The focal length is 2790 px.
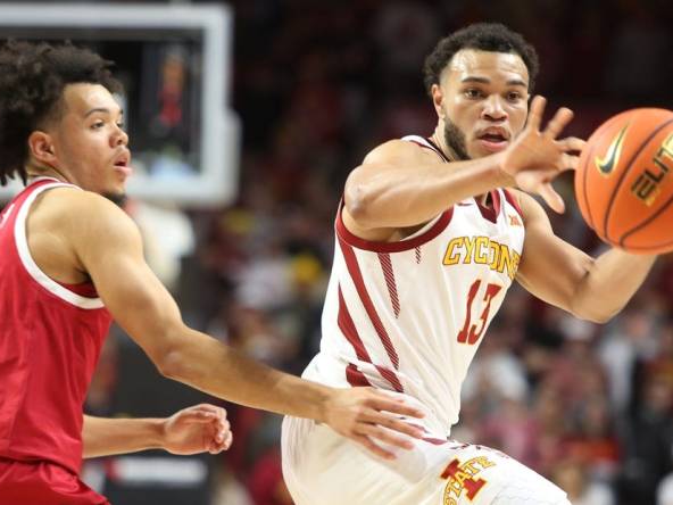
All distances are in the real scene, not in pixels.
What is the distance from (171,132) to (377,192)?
34.0ft

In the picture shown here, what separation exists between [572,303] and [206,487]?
8.37 meters

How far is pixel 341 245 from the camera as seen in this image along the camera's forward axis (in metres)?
9.39

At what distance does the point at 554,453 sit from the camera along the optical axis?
67.5ft

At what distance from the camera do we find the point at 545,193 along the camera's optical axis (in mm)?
7574

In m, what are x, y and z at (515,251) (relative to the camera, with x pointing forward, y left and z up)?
(9.69, -0.62, 0.00)

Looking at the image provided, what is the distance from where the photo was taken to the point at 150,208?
1923 cm

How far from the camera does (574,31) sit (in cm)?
3189

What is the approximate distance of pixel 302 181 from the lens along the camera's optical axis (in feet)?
97.0

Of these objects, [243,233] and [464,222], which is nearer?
[464,222]

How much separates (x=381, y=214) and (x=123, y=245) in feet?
3.09

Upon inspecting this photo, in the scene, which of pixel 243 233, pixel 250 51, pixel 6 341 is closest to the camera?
pixel 6 341

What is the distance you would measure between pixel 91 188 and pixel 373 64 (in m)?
23.4

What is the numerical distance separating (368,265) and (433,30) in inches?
889

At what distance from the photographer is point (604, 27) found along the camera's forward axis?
104 ft

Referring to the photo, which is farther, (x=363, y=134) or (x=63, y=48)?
(x=363, y=134)

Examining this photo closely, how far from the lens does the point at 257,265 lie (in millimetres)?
26277

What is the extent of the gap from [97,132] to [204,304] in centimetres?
1555

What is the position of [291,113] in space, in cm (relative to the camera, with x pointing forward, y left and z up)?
(3120, 50, 156)

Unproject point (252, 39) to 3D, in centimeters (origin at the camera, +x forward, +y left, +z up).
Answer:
(3284, 98, 251)

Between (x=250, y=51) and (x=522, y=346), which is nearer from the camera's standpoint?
(x=522, y=346)

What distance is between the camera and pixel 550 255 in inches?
397

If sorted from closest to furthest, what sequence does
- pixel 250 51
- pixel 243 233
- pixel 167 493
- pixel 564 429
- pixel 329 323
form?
pixel 329 323
pixel 167 493
pixel 564 429
pixel 243 233
pixel 250 51
